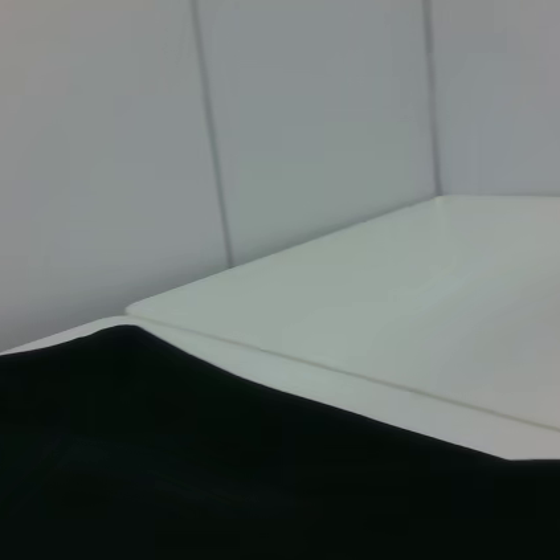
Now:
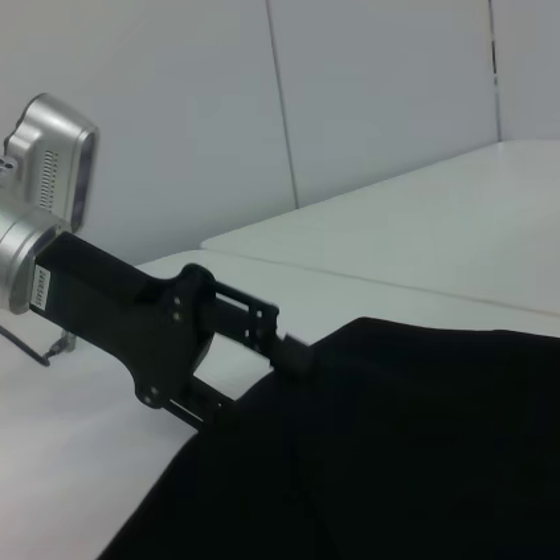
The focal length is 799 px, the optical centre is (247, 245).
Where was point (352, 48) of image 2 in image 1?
[288, 101]
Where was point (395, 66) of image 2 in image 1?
[332, 120]
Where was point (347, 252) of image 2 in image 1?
[278, 322]
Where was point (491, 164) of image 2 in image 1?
[430, 220]
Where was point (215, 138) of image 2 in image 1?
[143, 195]
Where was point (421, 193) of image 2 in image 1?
[358, 252]
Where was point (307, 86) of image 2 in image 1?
[241, 140]
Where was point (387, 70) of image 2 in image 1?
[323, 124]
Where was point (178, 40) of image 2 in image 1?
[103, 94]
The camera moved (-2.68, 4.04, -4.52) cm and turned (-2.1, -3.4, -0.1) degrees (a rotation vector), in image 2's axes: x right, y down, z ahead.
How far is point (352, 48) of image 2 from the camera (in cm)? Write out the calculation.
Same point in image 1: (288, 101)
Lens distortion: small
Without the rotation = (288, 101) rotated by (2.1, 3.4, 0.1) degrees = (337, 70)
Shift in y = 70 - 48 = 22 px
Pixels from centre = 70 - 245 = -175 px
Depth = (focal length * move down - pixels from centre * move ahead) / shift = (799 * 4.04 - (-175) * (-4.52)) / 22 = (3227.96 - 791) / 22 = 2436.96 / 22 = 110.8 cm
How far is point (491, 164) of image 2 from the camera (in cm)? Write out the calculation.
Same point in image 1: (430, 220)
Lens distortion: small
Without the rotation = (430, 220) rotated by (2.1, 3.4, 0.1) degrees = (481, 190)
Shift in y = 190 - 164 = 26 px
Pixels from centre = 190 - 245 = -55 px
Depth = (focal length * move down - pixels from centre * move ahead) / shift = (799 * 4.04 - (-55) * (-4.52)) / 26 = (3227.96 - 248.6) / 26 = 2979.36 / 26 = 114.6 cm
